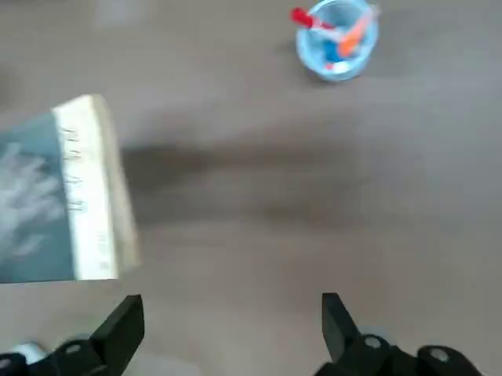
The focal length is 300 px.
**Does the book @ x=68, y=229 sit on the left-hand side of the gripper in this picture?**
Yes

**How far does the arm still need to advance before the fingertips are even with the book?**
The forward distance from the fingertips along the approach axis to the book is 14.7 cm.

